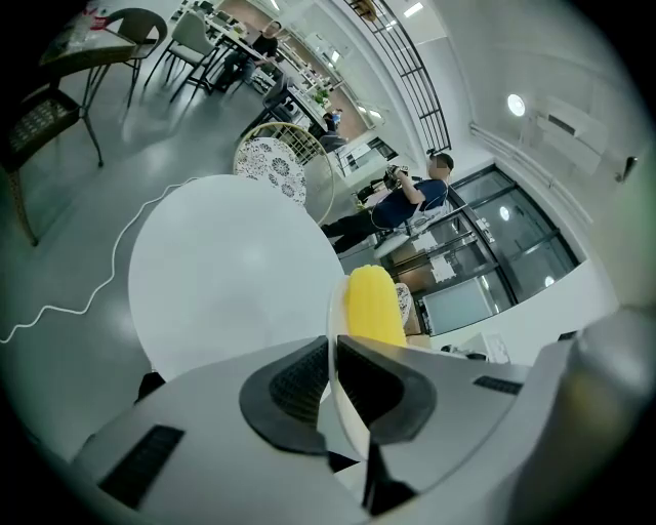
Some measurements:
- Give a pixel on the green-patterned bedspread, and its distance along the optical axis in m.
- The camera can't see the green-patterned bedspread from here.
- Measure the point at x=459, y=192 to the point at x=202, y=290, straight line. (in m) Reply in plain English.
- That's roughly 5.665 m.
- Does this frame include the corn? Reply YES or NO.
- YES
